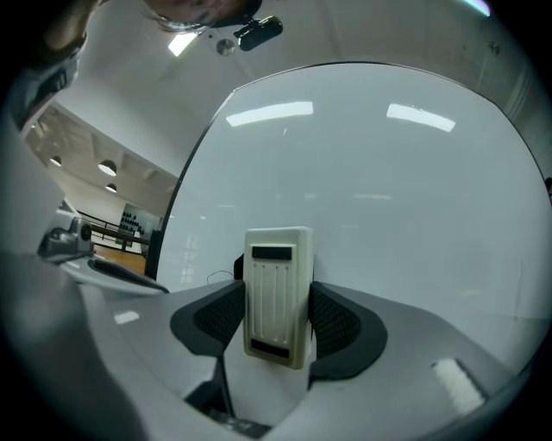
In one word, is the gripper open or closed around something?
Closed
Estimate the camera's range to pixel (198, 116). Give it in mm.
1644 mm
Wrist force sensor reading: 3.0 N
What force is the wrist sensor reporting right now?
The wrist force sensor reads 3.0 N.
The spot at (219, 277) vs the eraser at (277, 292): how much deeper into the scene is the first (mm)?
62 mm
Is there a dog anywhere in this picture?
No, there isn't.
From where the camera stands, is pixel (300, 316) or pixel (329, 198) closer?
pixel (300, 316)
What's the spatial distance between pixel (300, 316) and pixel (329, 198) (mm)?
107 mm
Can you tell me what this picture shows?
A fisheye view of a gripper with black pads holding a pale, ribbed plastic object in front of a large whiteboard in a room with ceiling lights.
